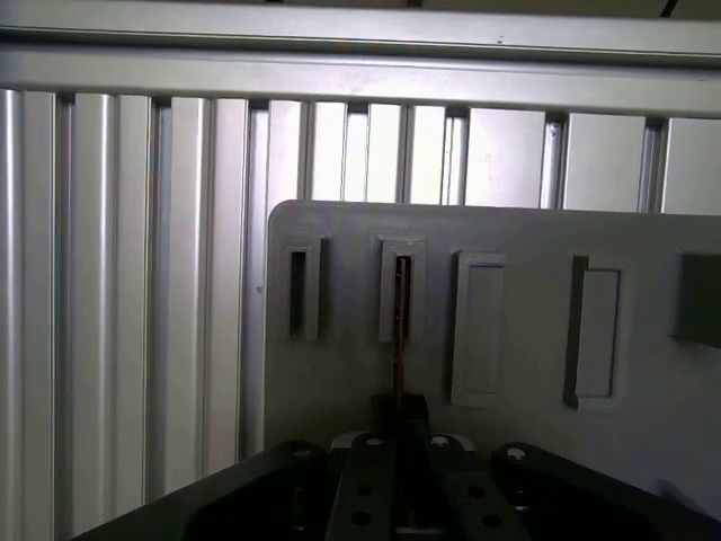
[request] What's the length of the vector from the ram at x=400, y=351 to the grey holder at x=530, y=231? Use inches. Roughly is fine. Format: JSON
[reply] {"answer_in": 3}
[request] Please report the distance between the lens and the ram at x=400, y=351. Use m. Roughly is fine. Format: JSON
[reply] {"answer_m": 0.17}
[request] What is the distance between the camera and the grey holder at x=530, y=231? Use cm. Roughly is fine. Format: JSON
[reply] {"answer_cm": 17}
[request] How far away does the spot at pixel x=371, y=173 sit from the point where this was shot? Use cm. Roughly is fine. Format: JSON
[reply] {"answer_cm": 18}
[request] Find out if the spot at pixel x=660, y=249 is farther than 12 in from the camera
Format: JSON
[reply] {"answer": false}
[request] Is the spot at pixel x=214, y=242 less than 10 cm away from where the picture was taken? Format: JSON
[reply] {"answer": false}
